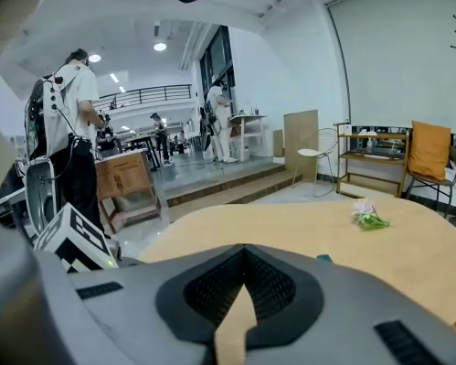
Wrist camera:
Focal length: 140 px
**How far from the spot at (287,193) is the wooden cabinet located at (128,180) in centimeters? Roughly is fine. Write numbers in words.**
one hundred seventy-eight centimetres

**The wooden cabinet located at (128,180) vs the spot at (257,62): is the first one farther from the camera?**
nope

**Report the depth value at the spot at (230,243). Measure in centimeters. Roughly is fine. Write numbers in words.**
thirty-seven centimetres

